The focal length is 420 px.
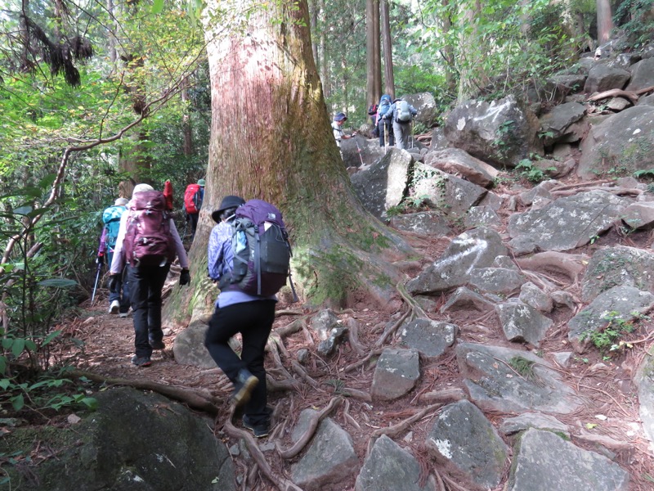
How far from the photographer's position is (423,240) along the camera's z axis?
6.24 meters

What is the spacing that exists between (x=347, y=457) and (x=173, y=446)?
3.89 ft

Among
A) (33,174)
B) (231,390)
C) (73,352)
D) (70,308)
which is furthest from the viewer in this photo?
(33,174)

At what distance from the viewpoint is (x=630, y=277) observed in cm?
395

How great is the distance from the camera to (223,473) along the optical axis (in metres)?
2.95

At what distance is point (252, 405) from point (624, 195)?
5.99 meters

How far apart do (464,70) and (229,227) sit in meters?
9.09

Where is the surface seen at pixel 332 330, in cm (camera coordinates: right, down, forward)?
(5, 86, 426)

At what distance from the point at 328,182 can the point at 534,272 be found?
8.92ft

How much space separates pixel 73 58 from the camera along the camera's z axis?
4441mm

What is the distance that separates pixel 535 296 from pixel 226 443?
316cm

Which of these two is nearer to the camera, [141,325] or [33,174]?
[141,325]

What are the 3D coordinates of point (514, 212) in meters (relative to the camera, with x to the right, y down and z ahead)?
(3.09, -0.55, 6.93)

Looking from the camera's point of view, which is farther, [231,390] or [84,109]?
[84,109]

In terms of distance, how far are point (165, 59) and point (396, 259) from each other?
400 cm

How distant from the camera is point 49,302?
4129 mm

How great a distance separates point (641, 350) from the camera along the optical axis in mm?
3186

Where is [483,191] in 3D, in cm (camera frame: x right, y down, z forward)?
(274, -94, 738)

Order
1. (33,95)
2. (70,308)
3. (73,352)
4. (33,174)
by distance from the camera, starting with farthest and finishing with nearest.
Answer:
(33,174) > (33,95) > (70,308) > (73,352)

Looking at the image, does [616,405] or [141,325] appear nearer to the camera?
[616,405]

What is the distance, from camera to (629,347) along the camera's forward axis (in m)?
3.27

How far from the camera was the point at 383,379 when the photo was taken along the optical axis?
3.50 metres

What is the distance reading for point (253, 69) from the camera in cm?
520
